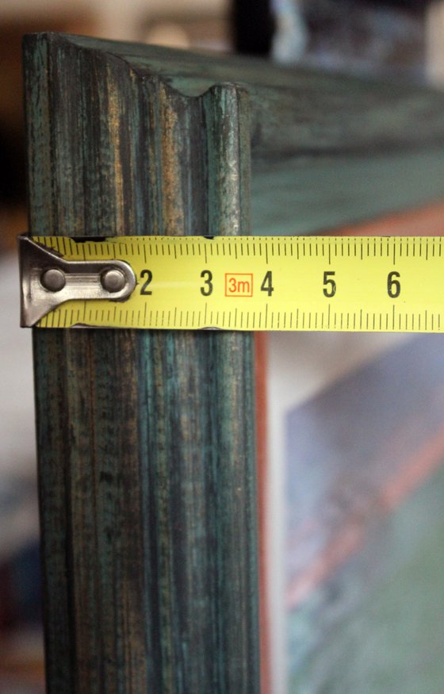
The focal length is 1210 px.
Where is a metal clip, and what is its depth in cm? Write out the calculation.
Pixel: (66, 280)
Endpoints: (21, 281), (135, 280)
Size in the image = √((135 - 21)² + (281 - 280)²) = 114 px
True size ≈ 1.9 cm
Distance from the camera = focal length × true size / size in the image = 1210 × 1.9 / 114 = 20.2 cm
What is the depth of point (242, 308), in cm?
19.9
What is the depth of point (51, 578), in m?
0.199
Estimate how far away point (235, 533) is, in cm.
19.5
